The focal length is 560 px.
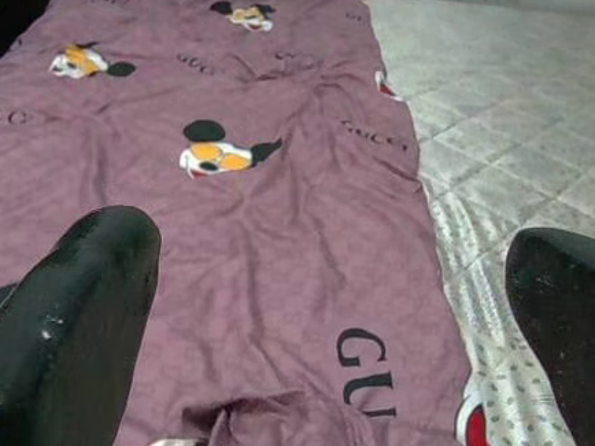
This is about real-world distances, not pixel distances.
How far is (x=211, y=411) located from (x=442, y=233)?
370 mm

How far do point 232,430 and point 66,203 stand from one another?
0.346m

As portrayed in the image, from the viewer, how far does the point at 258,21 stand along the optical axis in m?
1.038

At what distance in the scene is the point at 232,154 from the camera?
0.715 m

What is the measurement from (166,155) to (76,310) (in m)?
0.656

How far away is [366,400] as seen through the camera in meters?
0.453

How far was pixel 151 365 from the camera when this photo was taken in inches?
17.94

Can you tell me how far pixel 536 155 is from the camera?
81.4 centimetres

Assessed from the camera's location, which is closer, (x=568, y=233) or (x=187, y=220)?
(x=568, y=233)

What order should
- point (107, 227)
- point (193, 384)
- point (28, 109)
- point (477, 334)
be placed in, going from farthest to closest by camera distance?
point (28, 109) > point (477, 334) > point (193, 384) > point (107, 227)

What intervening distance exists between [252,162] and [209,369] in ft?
1.035

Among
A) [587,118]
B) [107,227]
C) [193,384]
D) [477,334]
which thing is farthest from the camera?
[587,118]

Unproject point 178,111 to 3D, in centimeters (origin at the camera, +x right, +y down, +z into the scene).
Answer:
(-16.7, -15.7, 78.2)

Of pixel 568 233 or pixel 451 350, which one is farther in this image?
pixel 451 350

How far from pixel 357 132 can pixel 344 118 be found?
0.038m

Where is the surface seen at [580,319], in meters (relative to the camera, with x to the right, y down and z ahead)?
(0.041, 0.014, 0.080)

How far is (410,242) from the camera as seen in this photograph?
58.3 cm

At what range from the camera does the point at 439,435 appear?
435mm

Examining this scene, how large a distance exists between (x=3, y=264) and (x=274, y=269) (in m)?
0.261

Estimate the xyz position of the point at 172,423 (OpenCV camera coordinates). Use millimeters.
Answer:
(-83, 132, 372)

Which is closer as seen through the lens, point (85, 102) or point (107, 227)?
point (107, 227)

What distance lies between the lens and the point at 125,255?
86 millimetres

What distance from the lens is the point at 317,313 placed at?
0.516 meters
